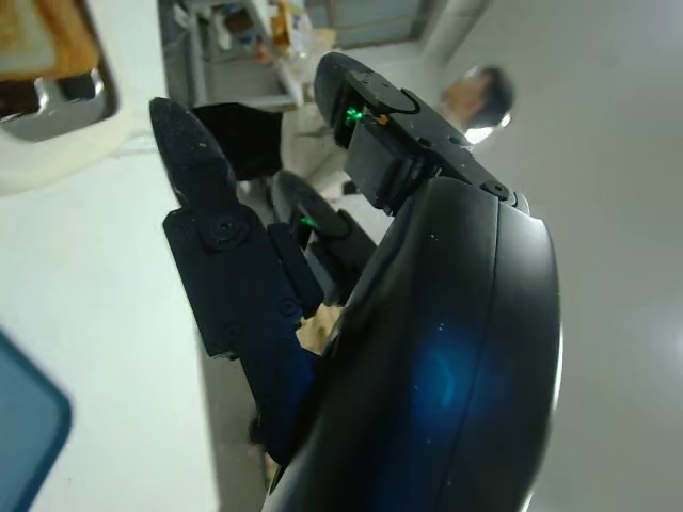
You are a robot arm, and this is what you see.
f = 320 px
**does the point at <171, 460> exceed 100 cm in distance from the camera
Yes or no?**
no

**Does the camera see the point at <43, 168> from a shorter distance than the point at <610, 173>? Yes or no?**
yes

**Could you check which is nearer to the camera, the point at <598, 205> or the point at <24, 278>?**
the point at <24, 278>

